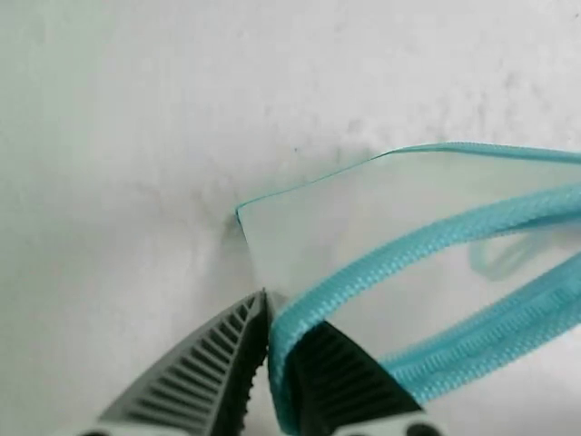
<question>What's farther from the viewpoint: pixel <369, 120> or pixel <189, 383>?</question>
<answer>pixel <369, 120></answer>
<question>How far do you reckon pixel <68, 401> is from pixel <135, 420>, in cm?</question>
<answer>25.7</answer>
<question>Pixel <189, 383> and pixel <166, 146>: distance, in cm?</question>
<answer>25.3</answer>
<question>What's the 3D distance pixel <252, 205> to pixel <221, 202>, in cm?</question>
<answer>2.5</answer>
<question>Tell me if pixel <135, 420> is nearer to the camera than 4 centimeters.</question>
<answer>nope</answer>
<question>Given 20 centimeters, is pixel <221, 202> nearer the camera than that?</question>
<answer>nope</answer>
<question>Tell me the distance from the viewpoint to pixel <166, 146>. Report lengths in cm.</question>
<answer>31.8</answer>
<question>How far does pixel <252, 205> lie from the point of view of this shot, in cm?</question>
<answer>30.3</answer>
